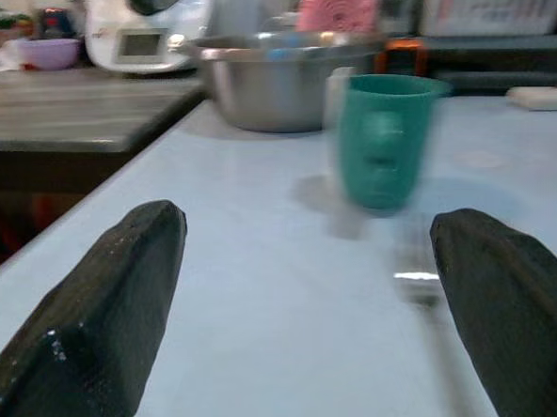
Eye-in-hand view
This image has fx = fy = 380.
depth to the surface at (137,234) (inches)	3.0
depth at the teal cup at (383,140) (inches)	9.2
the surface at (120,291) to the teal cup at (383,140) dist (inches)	7.9
